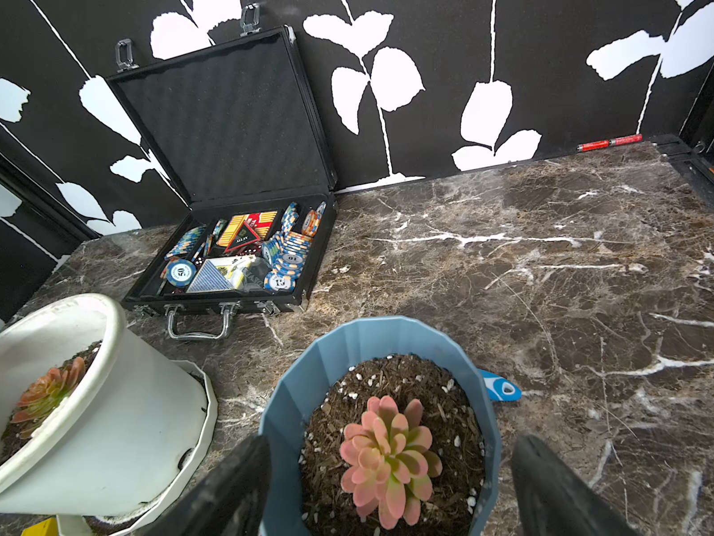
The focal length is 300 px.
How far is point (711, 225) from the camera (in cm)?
33.1
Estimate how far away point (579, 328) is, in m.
0.297
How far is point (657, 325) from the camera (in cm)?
28.1
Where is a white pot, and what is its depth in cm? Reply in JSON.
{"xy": [97, 462], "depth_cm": 23.0}
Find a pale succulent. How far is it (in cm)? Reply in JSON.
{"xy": [53, 387], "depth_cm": 24.7}
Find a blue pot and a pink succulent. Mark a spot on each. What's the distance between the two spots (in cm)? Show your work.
Blue pot: pixel (365, 339), depth: about 22.1 cm
Pink succulent: pixel (386, 451), depth: about 17.4 cm
Gap in the image plane: about 5.3 cm
Depth gap = 22.1 - 17.4 = 4.7 cm
Total distance = sqrt(gap in the image plane^2 + depth gap^2) = sqrt(5.3^2 + 4.7^2) = 7.1 cm
